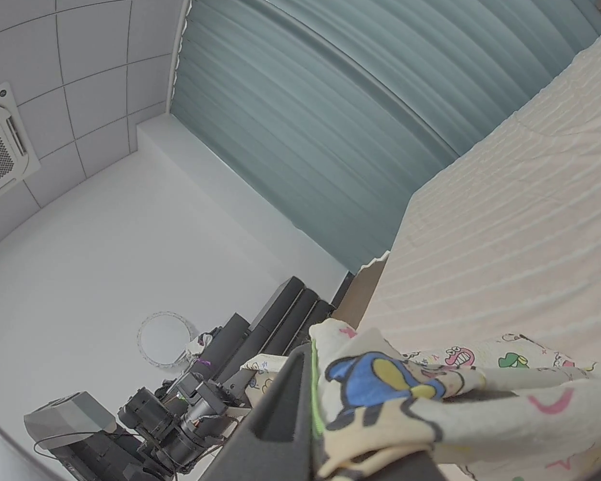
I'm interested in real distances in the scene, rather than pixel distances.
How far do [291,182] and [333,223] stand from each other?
57.1 cm

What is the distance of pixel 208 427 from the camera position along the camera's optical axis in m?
0.28

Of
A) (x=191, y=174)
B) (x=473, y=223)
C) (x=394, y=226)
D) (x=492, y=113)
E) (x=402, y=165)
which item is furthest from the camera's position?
(x=191, y=174)

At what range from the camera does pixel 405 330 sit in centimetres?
66.3

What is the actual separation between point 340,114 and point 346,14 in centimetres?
68.3

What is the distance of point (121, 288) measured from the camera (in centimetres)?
203.7

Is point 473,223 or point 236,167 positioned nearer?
point 473,223

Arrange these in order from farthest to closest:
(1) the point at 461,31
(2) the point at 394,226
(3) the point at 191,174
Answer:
(3) the point at 191,174, (2) the point at 394,226, (1) the point at 461,31

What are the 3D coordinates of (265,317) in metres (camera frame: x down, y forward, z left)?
(0.684, 2.169, 0.308)

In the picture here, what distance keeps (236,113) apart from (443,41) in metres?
1.79

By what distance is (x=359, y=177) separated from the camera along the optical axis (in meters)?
1.90

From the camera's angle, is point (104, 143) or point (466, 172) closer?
point (466, 172)

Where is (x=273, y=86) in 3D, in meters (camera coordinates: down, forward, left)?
(-1.205, 1.747, 0.226)

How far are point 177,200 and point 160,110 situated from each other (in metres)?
1.12

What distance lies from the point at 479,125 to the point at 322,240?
179.0 centimetres

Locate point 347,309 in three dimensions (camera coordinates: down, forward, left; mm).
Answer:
(651, 2299, -440)

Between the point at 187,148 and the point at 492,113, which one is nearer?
the point at 492,113

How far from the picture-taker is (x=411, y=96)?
1.31 m

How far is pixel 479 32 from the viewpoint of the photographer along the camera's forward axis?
0.86 m

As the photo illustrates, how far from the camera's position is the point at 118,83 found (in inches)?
68.04

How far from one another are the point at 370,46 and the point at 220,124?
1.66 metres

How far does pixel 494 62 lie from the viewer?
35.93 inches

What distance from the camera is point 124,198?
7.751 feet
